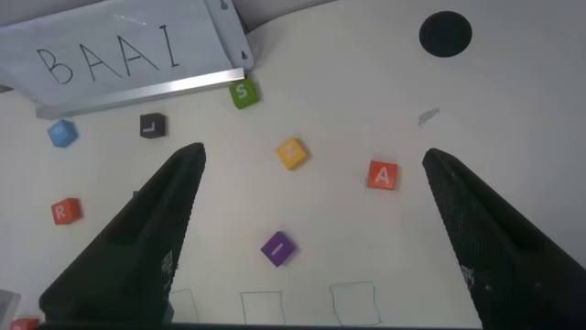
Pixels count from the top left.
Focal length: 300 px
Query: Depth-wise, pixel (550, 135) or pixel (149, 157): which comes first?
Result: Pixel (550, 135) is nearer the lens.
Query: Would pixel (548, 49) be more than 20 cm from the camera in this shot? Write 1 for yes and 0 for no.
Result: 1
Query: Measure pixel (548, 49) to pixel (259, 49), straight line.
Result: 34.1 cm or so.
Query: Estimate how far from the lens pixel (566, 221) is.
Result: Close to 30.9 cm.
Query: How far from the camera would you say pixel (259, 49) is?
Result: Around 40.0 cm.
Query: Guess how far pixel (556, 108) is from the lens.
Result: It's about 32.4 cm away.
